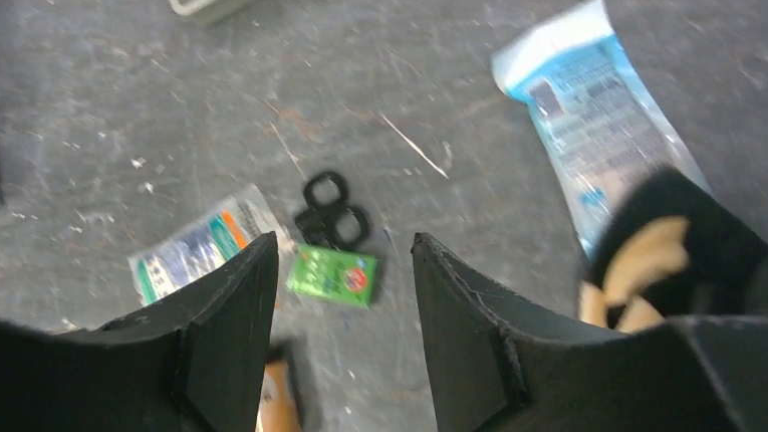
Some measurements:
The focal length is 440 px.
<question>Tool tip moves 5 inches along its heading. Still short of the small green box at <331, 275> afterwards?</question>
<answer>no</answer>
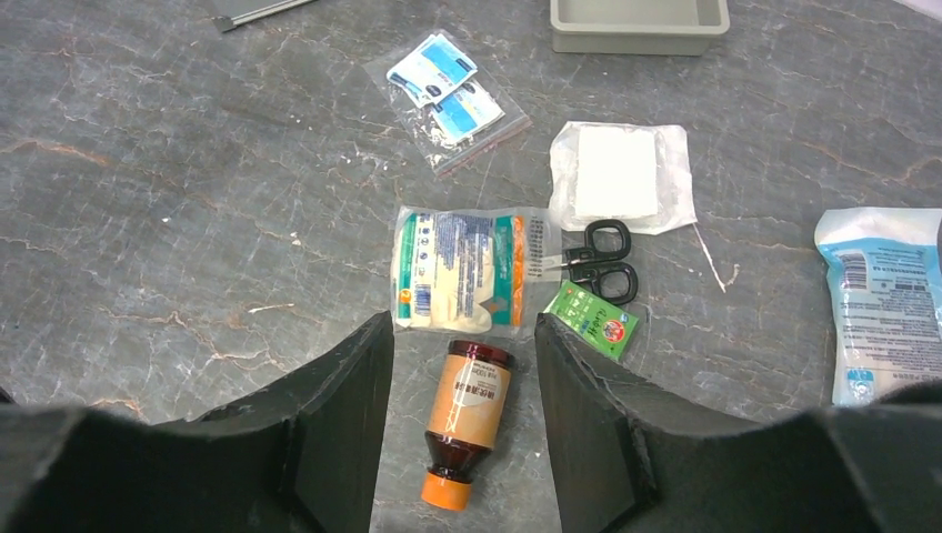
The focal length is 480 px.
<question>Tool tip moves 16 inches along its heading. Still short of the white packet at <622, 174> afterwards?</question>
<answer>no</answer>
